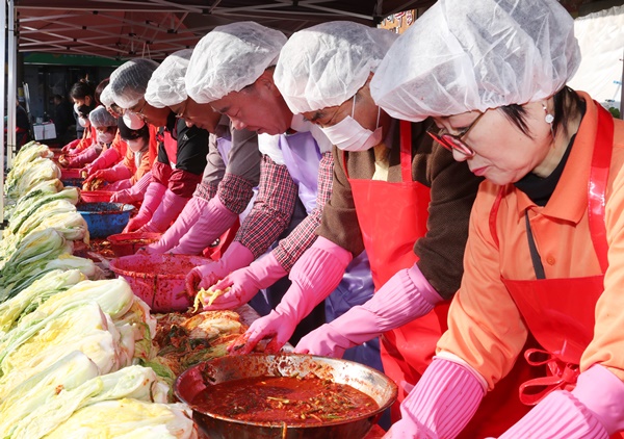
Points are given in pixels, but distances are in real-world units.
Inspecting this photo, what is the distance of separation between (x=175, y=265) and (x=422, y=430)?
6.97ft

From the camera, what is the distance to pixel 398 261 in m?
2.88

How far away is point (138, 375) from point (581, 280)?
1.17 m

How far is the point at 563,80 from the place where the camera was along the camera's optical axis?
1809 millimetres

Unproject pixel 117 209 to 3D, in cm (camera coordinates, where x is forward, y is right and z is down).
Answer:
(558, -156, -8)

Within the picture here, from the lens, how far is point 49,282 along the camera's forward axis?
255cm

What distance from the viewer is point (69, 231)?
12.1ft

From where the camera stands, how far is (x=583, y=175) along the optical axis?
5.85ft

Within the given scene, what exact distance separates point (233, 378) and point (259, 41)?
1951 mm

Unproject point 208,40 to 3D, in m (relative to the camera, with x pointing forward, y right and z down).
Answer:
(3.69, -0.55, -0.95)

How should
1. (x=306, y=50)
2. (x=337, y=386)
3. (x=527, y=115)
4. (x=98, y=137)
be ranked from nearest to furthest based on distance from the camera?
(x=527, y=115)
(x=337, y=386)
(x=306, y=50)
(x=98, y=137)

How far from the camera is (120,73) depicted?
5.52 m

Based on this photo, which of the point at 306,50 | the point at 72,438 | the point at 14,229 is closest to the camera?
the point at 72,438

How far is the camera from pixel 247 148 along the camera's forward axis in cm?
441

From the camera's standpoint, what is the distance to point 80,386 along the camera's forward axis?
1648mm

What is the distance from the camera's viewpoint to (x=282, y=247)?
349 centimetres

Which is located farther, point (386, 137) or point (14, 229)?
point (14, 229)

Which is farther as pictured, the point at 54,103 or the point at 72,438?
the point at 54,103

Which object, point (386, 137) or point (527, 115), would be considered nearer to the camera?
point (527, 115)

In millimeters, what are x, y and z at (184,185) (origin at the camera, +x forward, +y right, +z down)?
(5730, -1045, -277)

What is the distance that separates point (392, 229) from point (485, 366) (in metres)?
0.88

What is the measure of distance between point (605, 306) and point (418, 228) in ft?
4.09

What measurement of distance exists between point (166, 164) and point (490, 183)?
4937mm
